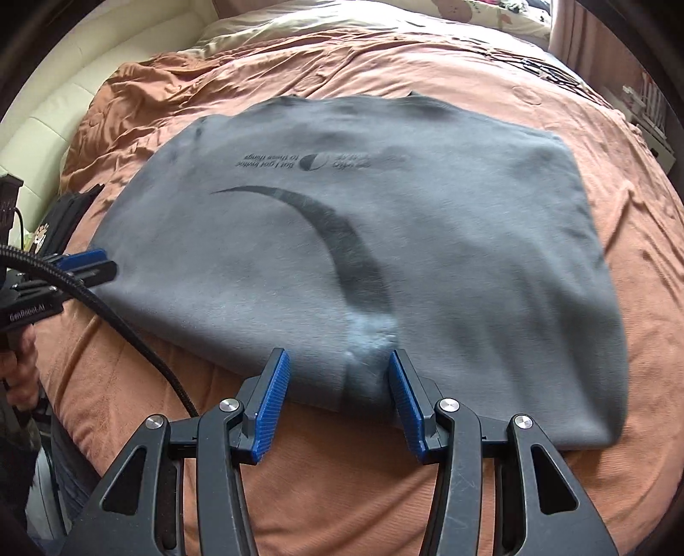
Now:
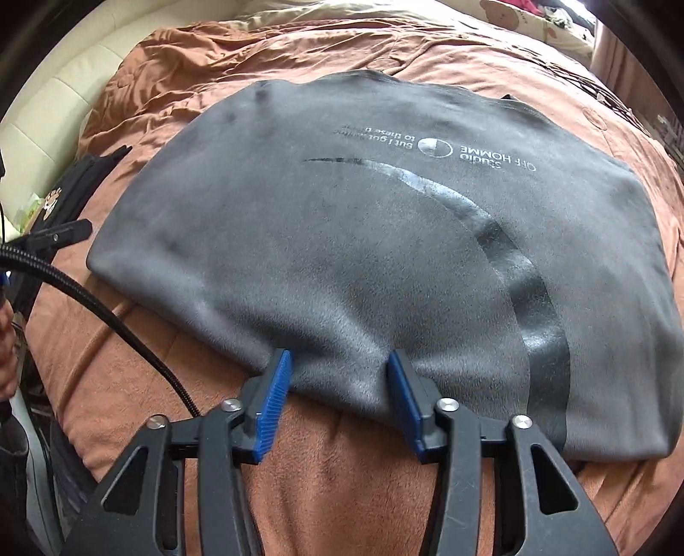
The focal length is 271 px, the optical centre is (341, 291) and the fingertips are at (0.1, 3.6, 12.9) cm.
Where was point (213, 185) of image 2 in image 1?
[153, 219]
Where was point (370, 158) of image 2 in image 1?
[257, 182]
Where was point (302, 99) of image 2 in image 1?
[224, 134]
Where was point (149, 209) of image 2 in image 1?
[115, 242]
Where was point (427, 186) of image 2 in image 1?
[293, 198]
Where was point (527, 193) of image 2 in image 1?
[388, 184]
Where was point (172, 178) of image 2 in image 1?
[131, 215]
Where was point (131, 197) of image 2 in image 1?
[103, 232]
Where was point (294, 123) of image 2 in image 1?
[212, 160]
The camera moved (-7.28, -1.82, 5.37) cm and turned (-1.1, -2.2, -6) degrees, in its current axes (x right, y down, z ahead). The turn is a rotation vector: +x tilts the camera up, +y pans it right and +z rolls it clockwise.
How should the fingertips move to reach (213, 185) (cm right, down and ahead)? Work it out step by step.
Match in image 1: (153, 219)
Lens distortion: too large to triangulate
Estimated depth ~ 18.8 cm
Right of the camera ~ -10.3 cm
Down from the camera ~ -8.5 cm
From the fingertips = (right, down, depth) - fingertips = (-10.3, -8.5, 18.8) - (0.1, 3.6, 12.9) = (-10.4, -12.1, 5.9) cm
Would the fingertips close on that exact spot? no
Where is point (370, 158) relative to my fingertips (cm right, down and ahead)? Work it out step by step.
Match in image 1: (257, 182)
Lens distortion: too large to triangulate
Estimated depth ~ 17.7 cm
Right of the camera ~ 2.1 cm
Down from the camera ~ -9.6 cm
From the fingertips = (right, down, depth) - fingertips = (2.1, -9.6, 17.7) - (0.1, 3.6, 12.9) = (2.0, -13.2, 4.8) cm
Would the fingertips close on that exact spot? no
